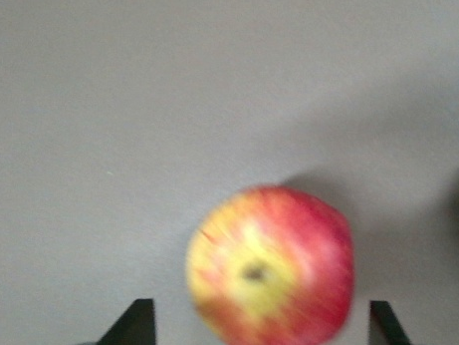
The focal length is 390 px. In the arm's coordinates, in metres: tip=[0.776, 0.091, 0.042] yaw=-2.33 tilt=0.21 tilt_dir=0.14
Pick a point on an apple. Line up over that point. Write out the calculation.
Apple: at (270, 260)
Spot straight below the gripper: (261, 323)
Error right in the image ≈ 0.009 m
Error up in the image ≈ 0.031 m
Image right, in the arm's axes = (cos(yaw), sin(yaw)) = (cos(-2.33), sin(-2.33)) = (-0.688, -0.725)
Image up, in the arm's axes = (-sin(yaw), cos(yaw)) = (0.725, -0.688)
Move = error right × image right + error up × image up = 0.009 × (-0.688, -0.725) + 0.031 × (0.725, -0.688) = (0.016, -0.028) m
New position = tip + move = (0.776, 0.091) + (0.016, -0.028) = (0.792, 0.063) m
Length of the move = √(0.016² + (-0.028)²) = 0.032 m
Lined up already (within 0.02 m)? 0.032 ≥ 0.02, so no
